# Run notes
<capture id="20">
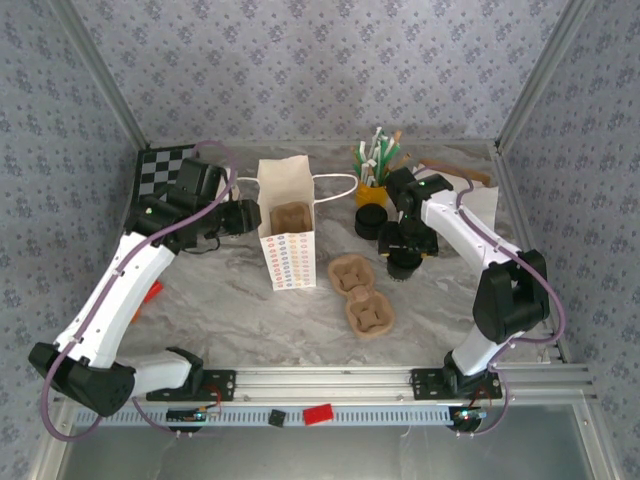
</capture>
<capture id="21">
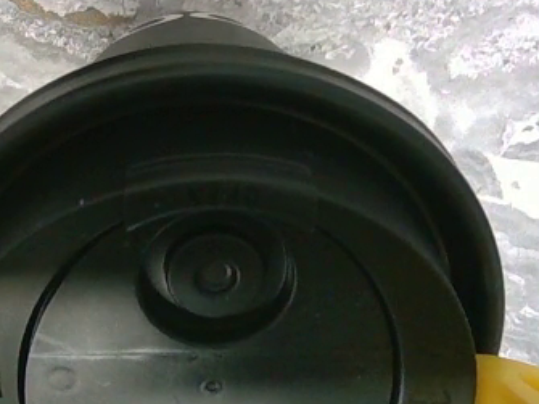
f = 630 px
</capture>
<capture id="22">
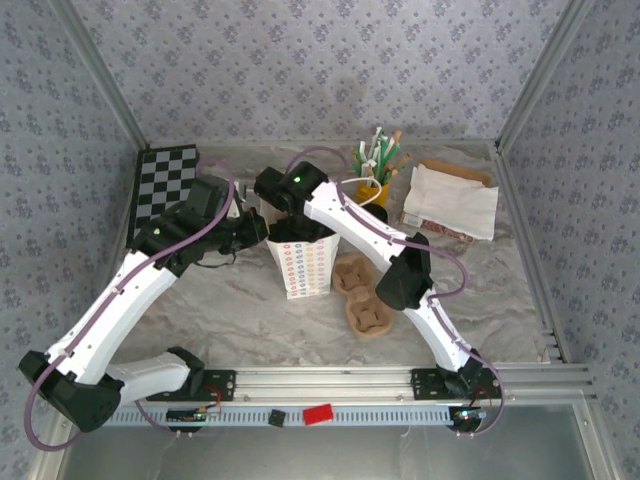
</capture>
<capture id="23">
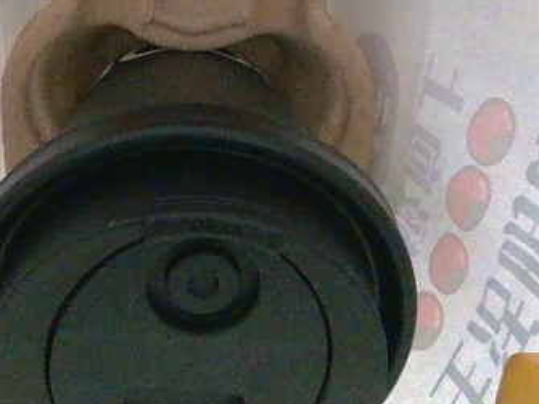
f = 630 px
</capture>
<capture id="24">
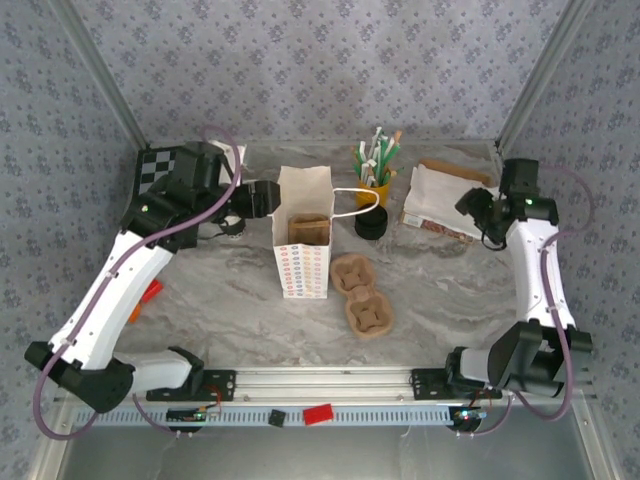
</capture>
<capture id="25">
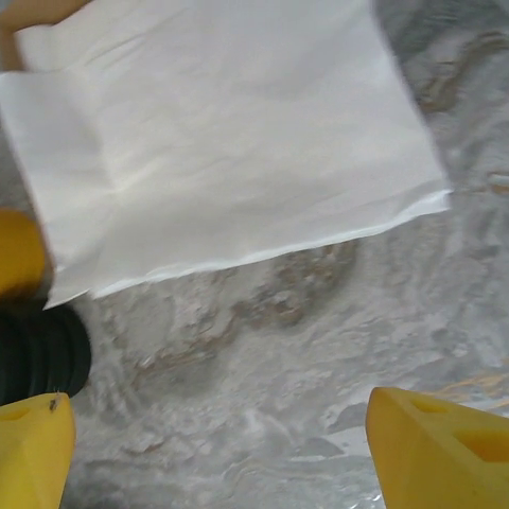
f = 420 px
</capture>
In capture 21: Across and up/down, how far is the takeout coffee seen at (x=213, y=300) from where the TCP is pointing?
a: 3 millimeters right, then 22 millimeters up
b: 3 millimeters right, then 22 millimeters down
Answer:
a
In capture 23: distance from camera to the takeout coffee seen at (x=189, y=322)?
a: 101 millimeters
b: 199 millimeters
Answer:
a
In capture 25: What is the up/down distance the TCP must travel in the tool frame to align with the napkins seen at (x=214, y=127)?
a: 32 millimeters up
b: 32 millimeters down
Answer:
a
